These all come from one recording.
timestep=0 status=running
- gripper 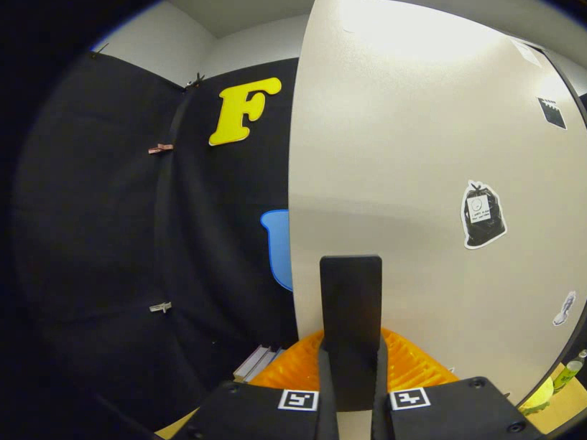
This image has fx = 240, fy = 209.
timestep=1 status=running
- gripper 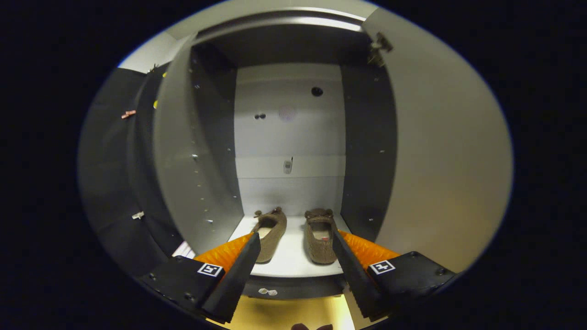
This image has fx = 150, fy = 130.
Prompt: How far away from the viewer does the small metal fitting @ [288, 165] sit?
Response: About 17.5 inches

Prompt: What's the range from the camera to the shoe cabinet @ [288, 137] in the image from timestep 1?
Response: About 16.8 inches

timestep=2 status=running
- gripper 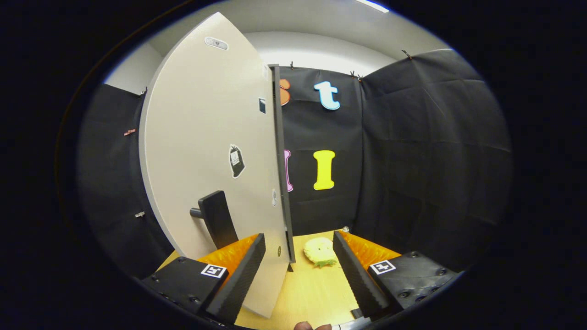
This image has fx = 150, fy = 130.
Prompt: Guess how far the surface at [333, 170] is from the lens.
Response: About 44.3 inches

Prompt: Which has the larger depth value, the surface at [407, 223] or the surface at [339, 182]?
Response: The surface at [339, 182]

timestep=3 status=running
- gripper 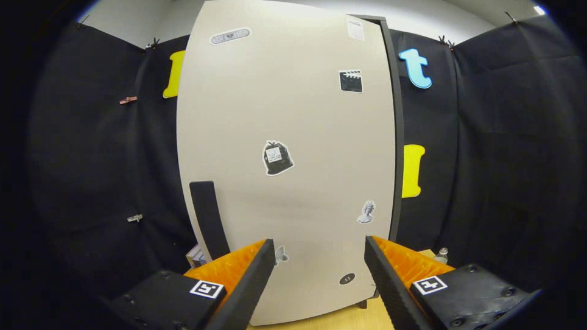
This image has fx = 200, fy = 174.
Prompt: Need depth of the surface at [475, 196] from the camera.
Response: About 30.0 inches

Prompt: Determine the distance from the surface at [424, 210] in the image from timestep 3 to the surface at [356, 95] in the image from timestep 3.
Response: About 40.1 inches

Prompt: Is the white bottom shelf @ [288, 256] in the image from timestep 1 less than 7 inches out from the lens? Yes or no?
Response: No

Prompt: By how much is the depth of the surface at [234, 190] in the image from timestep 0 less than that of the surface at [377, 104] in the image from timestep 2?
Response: 5.3 inches

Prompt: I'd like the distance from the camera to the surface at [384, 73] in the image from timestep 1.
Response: About 6.5 inches

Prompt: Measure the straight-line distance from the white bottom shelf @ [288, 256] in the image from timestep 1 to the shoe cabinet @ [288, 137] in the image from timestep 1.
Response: About 14.3 inches

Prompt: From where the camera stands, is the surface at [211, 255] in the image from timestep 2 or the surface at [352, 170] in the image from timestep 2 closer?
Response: The surface at [211, 255] in the image from timestep 2

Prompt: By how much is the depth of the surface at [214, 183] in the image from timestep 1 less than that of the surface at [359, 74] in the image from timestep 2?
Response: 29.4 inches

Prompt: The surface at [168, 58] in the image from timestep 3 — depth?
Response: About 29.6 inches

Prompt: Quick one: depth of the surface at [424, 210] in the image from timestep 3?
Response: About 37.6 inches

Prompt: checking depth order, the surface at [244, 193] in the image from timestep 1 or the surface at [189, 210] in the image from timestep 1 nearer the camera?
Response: The surface at [189, 210] in the image from timestep 1

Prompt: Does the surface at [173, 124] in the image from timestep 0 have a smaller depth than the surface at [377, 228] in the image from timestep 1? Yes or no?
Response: No

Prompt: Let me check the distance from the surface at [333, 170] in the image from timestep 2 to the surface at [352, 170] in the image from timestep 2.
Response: About 7.0 inches

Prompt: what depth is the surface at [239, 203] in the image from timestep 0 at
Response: About 31.7 inches

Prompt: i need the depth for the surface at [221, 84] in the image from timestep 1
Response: About 11.6 inches

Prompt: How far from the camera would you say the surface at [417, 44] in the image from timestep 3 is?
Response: About 31.5 inches

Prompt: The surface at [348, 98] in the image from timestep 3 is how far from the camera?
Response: About 12.0 inches

